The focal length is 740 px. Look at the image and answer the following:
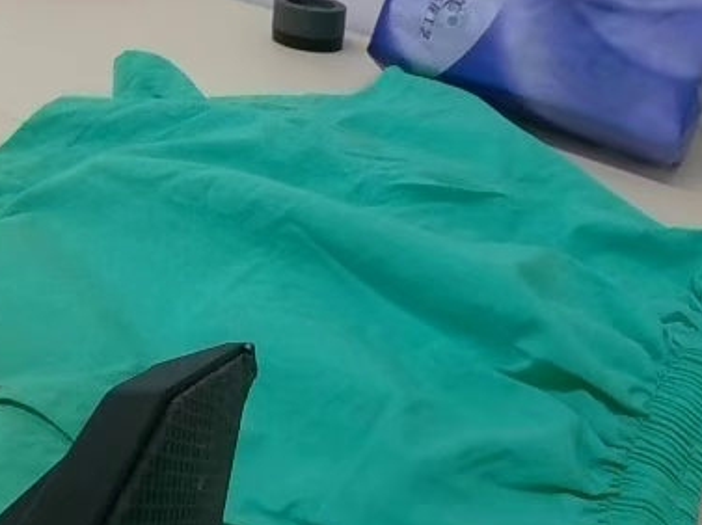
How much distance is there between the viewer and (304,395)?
228 mm

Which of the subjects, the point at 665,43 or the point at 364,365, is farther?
the point at 665,43

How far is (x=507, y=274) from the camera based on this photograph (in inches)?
10.62

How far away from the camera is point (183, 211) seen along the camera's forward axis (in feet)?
1.034

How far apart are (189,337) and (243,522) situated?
0.080m

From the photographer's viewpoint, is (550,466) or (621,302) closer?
(550,466)

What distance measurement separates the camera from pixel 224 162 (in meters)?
0.367

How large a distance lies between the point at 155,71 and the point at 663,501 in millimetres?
350

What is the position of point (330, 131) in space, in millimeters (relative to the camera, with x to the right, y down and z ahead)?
(-11, -74, 423)

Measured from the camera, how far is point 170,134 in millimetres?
386

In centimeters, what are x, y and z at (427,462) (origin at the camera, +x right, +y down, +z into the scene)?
(2.2, 5.7, 20.5)

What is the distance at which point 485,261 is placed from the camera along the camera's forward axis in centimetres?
27.6

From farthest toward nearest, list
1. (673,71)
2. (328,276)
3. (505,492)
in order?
(673,71) > (328,276) > (505,492)

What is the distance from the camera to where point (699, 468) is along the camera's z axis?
0.219 metres

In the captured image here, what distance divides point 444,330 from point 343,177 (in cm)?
12.8

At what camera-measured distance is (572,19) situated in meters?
0.486

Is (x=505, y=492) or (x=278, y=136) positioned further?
(x=278, y=136)

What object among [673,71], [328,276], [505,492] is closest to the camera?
[505,492]

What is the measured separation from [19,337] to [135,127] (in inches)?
6.76

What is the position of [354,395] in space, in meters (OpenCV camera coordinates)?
(0.002, 0.041, 0.227)

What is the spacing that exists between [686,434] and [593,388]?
0.110 feet

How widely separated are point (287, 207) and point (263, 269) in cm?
3.1

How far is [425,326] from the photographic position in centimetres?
27.1
